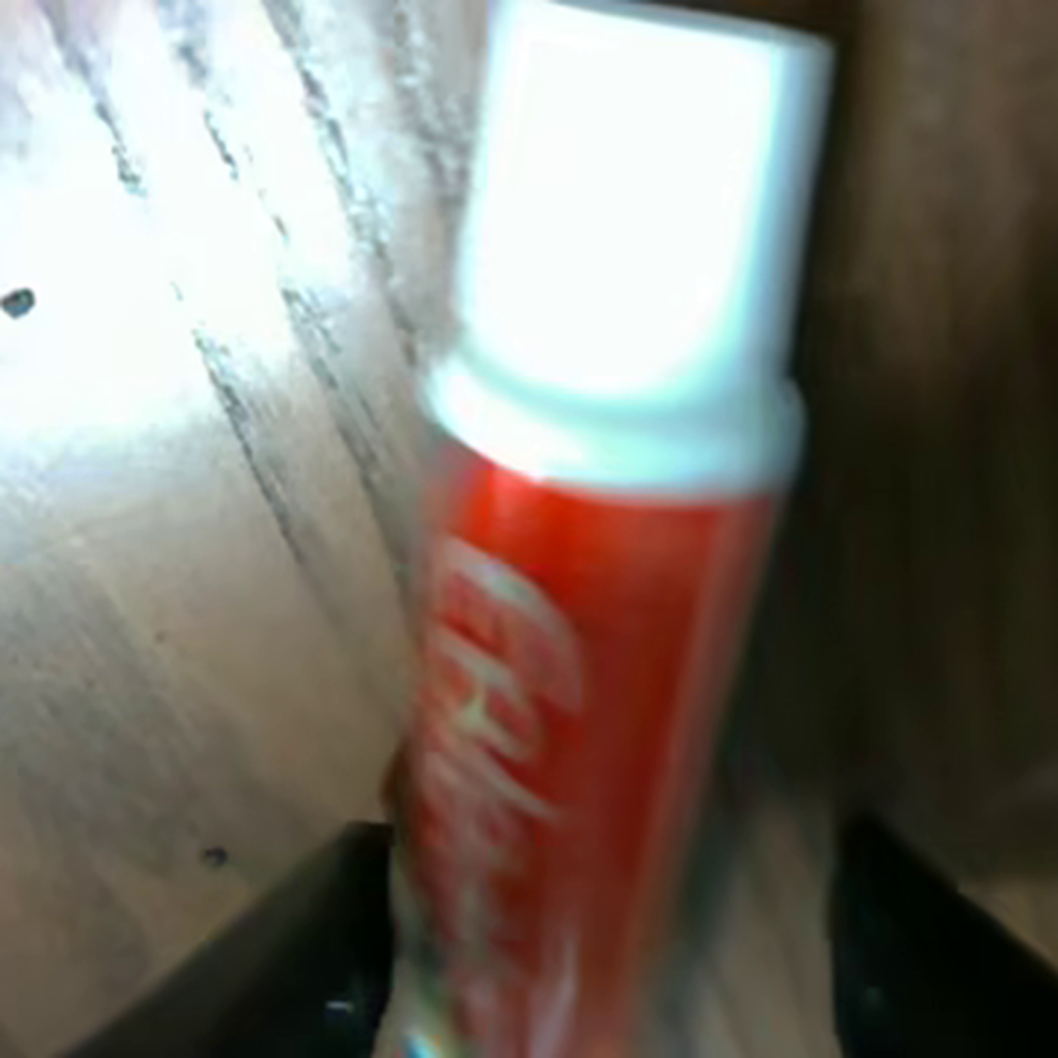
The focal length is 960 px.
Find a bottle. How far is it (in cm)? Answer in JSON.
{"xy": [612, 398], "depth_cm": 5.9}
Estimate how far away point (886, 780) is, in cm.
8.9
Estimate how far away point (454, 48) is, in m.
0.060
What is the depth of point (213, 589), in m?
0.084
